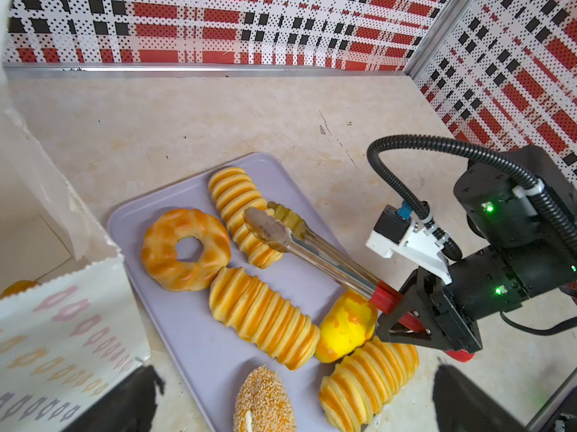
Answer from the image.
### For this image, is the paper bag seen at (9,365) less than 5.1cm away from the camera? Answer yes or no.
No.

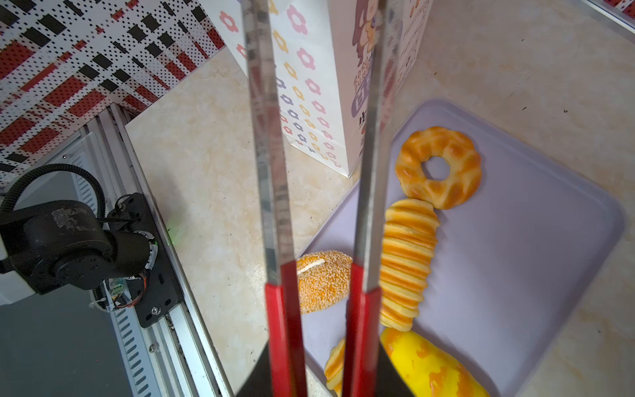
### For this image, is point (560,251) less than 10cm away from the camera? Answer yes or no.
No.

